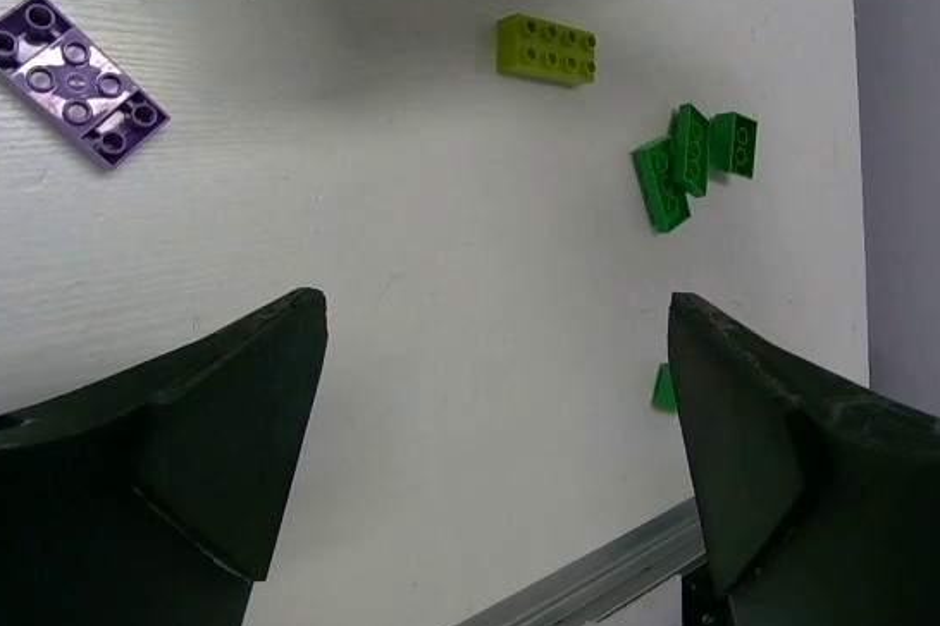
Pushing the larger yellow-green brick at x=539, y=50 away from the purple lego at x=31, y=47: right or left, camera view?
right
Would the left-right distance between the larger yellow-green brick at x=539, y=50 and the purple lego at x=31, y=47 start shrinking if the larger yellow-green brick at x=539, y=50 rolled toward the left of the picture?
yes
